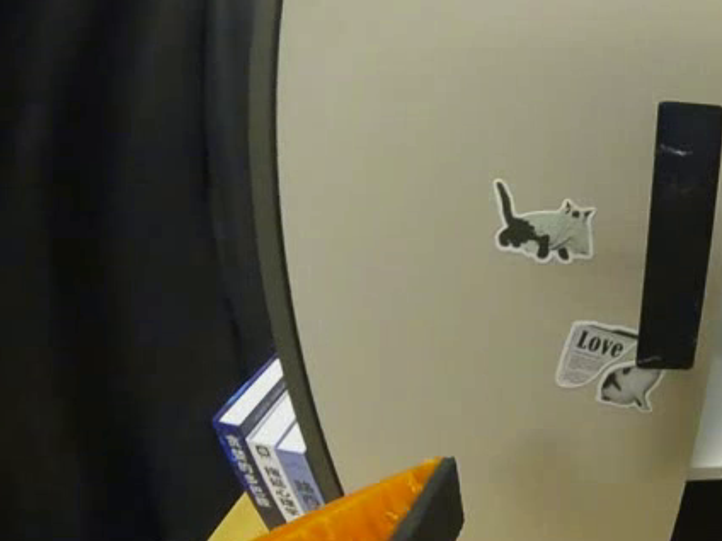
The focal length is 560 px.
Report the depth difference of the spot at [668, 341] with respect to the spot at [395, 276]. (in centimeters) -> -8.2 centimeters
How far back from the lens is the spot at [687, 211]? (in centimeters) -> 19.8 centimeters
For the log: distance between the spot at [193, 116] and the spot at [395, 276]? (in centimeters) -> 65.9 centimeters
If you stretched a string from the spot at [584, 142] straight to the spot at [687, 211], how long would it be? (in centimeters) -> 6.7 centimeters
